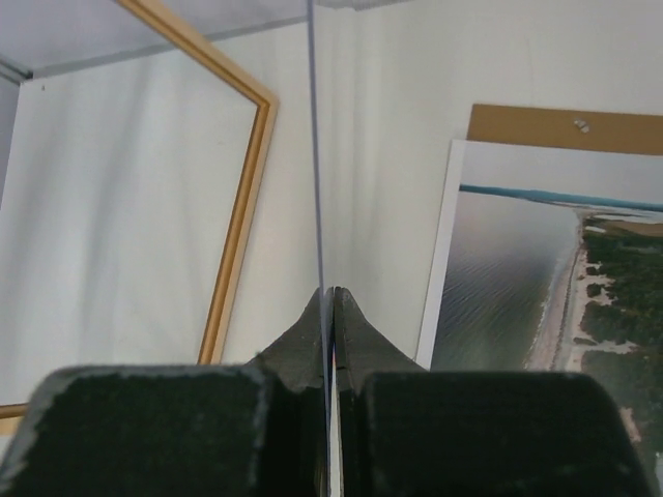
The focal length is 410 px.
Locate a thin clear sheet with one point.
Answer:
(316, 154)

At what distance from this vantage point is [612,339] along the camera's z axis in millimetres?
419

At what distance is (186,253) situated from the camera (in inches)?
23.34

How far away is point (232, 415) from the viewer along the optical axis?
32 mm

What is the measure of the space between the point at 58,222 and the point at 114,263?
0.488 ft

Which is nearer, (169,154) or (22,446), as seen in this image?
(22,446)

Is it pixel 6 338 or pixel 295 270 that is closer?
pixel 295 270

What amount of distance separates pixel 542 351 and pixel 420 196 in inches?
8.85

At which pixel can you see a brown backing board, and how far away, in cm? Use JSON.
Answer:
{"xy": [559, 130], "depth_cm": 46.8}

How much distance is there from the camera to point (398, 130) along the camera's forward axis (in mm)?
527

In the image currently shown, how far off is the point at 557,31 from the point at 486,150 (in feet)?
0.57

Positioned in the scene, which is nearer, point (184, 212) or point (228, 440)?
point (228, 440)

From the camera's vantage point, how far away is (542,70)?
1.597 feet

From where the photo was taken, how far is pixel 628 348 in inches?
16.31

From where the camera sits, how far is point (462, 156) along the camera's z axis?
0.49 meters

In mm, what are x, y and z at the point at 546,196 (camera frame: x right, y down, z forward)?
(240, -63, 460)

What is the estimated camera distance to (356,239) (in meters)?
0.52

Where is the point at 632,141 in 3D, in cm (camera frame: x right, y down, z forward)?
(32.8, -12.2, 44.3)

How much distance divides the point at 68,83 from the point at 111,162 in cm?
20.3
